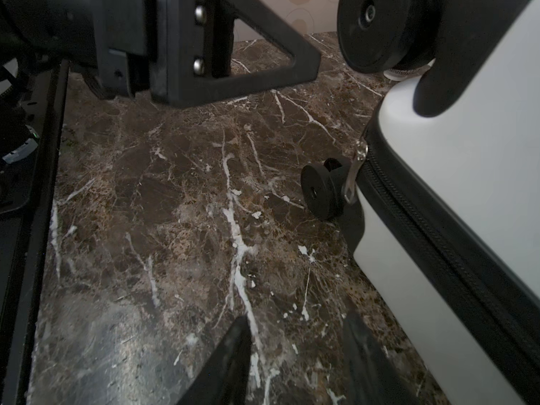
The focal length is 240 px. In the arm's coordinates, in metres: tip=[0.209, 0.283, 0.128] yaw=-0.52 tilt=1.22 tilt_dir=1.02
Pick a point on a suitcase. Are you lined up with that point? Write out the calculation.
Suitcase: at (483, 202)
Going straight down, the gripper lands at: (282, 376)
Gap right in the picture ≈ 0.078 m
Gap up in the picture ≈ 0.040 m
Picture right, in the arm's axes = (cos(yaw), sin(yaw)) = (cos(-0.52), sin(-0.52)) = (0.868, -0.497)
Picture up, in the arm's axes = (-sin(yaw), cos(yaw)) = (0.497, 0.868)
Move = gap right × picture right + gap up × picture up = 0.078 × (0.868, -0.497) + 0.040 × (0.497, 0.868) = (0.088, -0.004) m
Goal = tip + move = (0.209, 0.283) + (0.088, -0.004) = (0.297, 0.279) m
Distance to move = √(0.088² + (-0.004)²) = 0.088 m
Lined up (within 0.02 m)? 0.088 ≥ 0.02, so no
